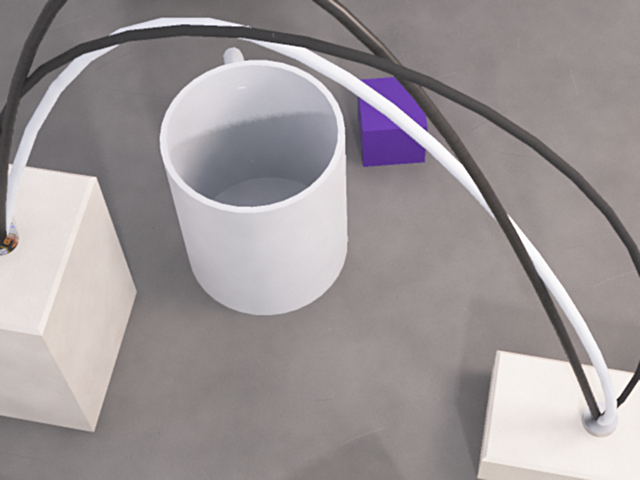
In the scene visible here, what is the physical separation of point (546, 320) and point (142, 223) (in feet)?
0.772

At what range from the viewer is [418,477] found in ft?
2.026

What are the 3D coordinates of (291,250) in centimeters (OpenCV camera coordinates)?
(-1.4, 0.5, 61.0)

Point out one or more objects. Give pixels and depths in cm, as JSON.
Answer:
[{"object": "cube", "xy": [386, 134], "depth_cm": 68.5}]

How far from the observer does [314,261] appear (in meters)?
0.634

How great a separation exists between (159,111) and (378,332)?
0.199 metres

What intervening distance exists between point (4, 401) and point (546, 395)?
0.275 meters

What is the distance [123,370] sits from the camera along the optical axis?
0.652m

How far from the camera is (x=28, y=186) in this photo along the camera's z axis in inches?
22.36

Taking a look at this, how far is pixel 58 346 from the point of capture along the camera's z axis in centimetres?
55.6

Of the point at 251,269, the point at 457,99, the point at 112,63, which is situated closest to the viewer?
the point at 457,99

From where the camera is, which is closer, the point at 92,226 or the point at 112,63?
the point at 92,226

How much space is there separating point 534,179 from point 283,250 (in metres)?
0.178

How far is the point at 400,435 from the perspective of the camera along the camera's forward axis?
0.629 m

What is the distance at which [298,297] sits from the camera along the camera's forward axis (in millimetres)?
656

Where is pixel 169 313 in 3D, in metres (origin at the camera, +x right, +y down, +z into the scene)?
(-0.083, 0.041, 0.669)

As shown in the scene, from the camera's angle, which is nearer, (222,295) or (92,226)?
(92,226)

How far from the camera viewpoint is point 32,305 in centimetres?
53.6
